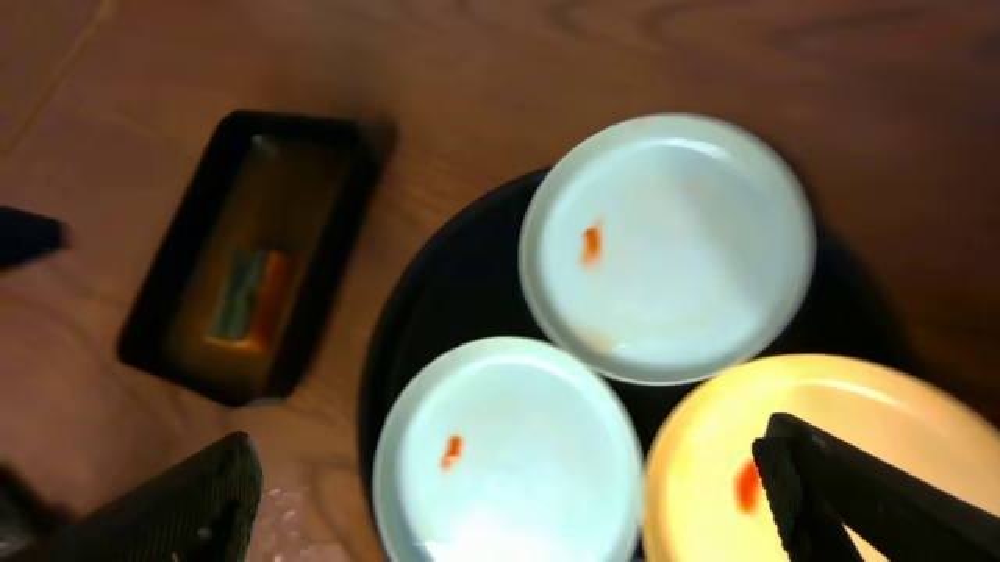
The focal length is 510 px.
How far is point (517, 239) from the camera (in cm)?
40.0
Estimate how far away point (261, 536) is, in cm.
40.0
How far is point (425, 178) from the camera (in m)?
0.457
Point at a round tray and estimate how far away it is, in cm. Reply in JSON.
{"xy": [457, 302], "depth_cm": 40.2}
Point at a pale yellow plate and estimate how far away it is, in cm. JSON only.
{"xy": [866, 403], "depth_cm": 28.1}
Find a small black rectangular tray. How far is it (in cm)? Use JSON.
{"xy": [252, 130], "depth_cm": 52.8}
